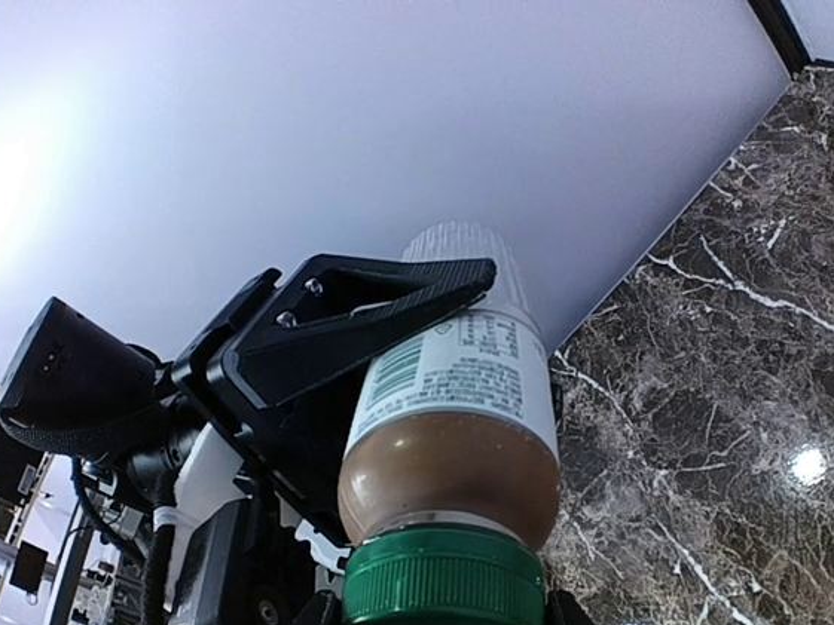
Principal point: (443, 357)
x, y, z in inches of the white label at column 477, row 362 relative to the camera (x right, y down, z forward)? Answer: 0.3, 0.1, 4.7
